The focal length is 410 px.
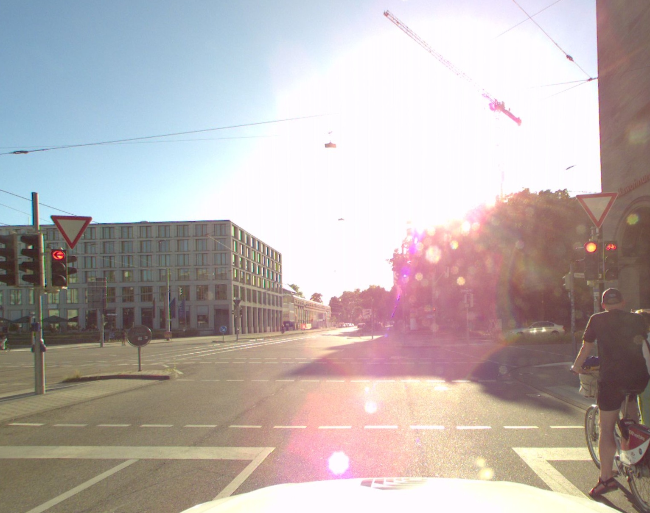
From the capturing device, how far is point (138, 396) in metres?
9.31

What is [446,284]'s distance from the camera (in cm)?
4319

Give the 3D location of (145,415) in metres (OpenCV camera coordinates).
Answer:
(-3.07, 2.76, 7.39)

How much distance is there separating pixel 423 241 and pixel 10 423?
45.4 meters

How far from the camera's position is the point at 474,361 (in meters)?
15.5

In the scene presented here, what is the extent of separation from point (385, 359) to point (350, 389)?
7934 millimetres

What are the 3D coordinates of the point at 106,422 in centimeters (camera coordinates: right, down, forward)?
(-350, 269, 698)

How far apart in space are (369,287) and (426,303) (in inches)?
1257

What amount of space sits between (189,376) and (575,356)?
11.6m

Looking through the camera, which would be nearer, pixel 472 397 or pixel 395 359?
pixel 472 397

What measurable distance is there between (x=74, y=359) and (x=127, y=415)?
1815 cm

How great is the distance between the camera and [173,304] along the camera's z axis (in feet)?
267

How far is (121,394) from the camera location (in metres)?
9.58

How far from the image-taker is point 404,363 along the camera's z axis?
15.6m

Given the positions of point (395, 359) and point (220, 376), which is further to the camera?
point (395, 359)

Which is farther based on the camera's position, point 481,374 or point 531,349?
point 531,349

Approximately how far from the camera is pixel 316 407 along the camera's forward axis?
7.50m

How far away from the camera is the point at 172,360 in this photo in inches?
775

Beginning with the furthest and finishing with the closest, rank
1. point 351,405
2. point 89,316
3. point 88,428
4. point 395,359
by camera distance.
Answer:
point 89,316, point 395,359, point 351,405, point 88,428

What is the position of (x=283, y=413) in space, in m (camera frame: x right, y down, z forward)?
(-0.72, 2.72, 7.09)

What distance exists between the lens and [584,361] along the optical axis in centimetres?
386

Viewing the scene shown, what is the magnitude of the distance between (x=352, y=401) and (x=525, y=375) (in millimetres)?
5937

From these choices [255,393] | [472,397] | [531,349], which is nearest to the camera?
[472,397]
